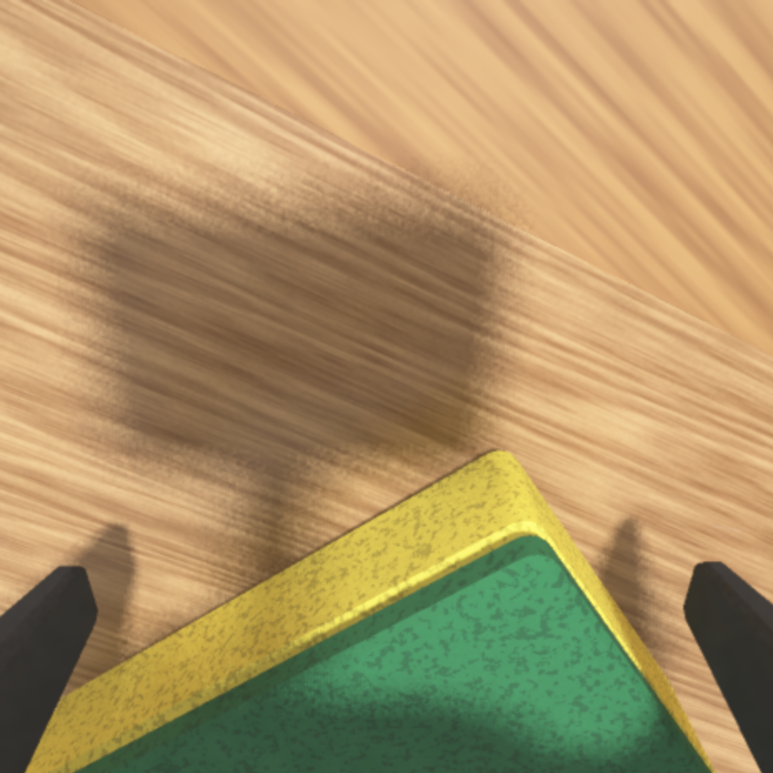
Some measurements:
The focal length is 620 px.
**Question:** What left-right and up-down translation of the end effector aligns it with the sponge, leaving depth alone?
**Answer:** 0.0 in right, 0.3 in down

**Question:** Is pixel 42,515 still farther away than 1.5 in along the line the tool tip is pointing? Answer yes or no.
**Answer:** No

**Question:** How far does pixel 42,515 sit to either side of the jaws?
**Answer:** 2.4 in left

